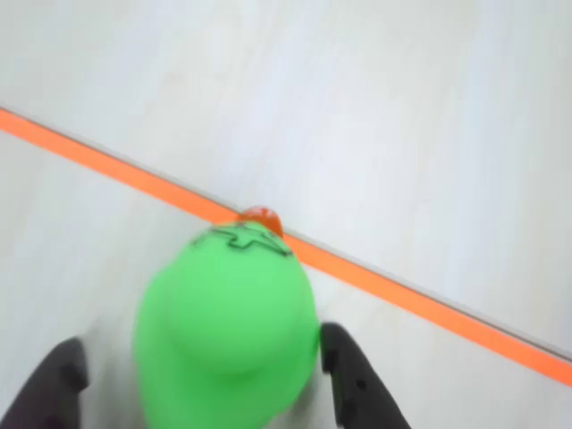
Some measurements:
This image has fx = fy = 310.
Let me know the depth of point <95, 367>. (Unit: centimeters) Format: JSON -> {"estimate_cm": 11.6}
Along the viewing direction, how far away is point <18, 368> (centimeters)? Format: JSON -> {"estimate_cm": 11.3}
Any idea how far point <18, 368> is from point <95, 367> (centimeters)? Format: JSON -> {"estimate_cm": 2.7}
